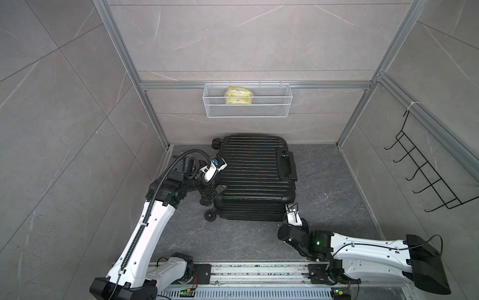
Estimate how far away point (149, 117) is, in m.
1.065
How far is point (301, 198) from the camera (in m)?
0.979
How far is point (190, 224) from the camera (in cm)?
89.0
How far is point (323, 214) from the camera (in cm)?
92.0
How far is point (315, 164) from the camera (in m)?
1.129
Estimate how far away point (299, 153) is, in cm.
118.2
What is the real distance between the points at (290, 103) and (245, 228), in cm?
64.6
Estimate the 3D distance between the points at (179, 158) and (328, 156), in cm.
100.1
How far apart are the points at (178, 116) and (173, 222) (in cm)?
60.8
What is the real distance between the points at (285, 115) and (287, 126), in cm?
21.4
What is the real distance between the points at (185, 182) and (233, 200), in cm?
25.4
